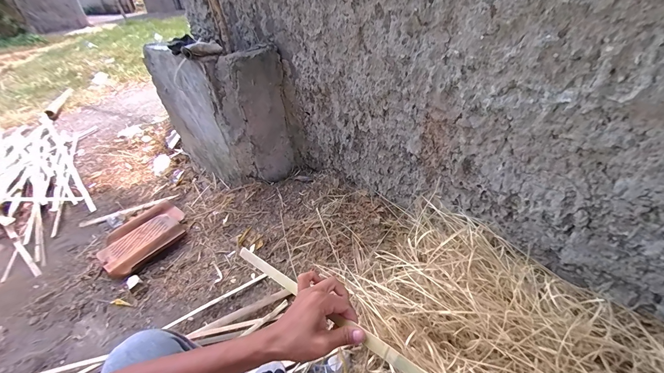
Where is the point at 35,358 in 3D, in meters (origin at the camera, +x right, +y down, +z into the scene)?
(-0.915, 0.529, 0.912)

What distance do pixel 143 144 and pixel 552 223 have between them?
2064 millimetres

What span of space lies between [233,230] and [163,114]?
1342 mm

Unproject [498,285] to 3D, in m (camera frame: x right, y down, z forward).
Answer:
(0.405, 0.242, 0.719)

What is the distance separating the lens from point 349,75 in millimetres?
989

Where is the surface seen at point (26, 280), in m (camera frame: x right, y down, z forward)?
(-1.228, 0.379, 1.189)

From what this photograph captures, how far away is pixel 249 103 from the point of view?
1.143 meters

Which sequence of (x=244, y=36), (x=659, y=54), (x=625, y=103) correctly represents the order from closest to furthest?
(x=659, y=54)
(x=625, y=103)
(x=244, y=36)

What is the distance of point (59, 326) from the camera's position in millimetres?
985

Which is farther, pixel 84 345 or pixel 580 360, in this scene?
pixel 84 345

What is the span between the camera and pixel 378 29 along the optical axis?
2.790 ft

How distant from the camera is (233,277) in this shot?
1058 millimetres

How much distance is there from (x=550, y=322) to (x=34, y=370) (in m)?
1.416

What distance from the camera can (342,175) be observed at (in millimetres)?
1285

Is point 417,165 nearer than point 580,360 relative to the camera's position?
No

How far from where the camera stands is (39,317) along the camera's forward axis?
1.015 meters

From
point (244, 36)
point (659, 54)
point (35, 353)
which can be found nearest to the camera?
point (659, 54)

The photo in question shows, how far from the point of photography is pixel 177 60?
1158 mm

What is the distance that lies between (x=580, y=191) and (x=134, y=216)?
1.678 meters

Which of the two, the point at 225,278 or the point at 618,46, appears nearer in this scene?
the point at 618,46

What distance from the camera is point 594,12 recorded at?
55.4 centimetres

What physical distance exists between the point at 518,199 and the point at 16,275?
6.224 ft

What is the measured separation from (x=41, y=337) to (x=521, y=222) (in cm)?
154.3
